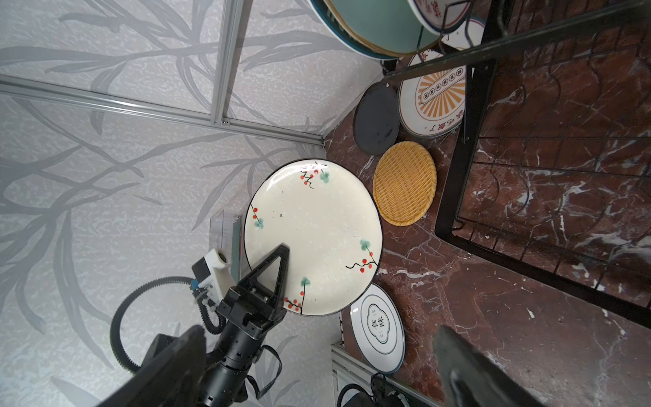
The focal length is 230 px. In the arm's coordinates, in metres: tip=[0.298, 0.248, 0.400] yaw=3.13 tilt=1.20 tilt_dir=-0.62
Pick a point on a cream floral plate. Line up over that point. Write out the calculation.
Cream floral plate: pixel (313, 209)
Where the gripper would land: (619, 266)
Gap right in the image ≈ -0.201 m
Gap up in the image ≈ 0.067 m
Image right, in the arm's axes = (cos(yaw), sin(yaw)) = (cos(3.13), sin(3.13)) = (-1.000, 0.012)
Image up, in the arm's axes = (-sin(yaw), cos(yaw)) = (-0.012, -1.000)
Move = gap right * image right + gap up * image up = -0.201 * (-1.000, 0.012) + 0.067 * (-0.012, -1.000) = (0.200, -0.069) m
Goal = tip + move = (0.298, 0.248) + (0.200, -0.069) = (0.498, 0.179) m
Distance to move = sqrt(0.200^2 + (-0.069)^2) = 0.212 m
Lined up before the move (within 0.02 m)? 0.212 >= 0.02, so no
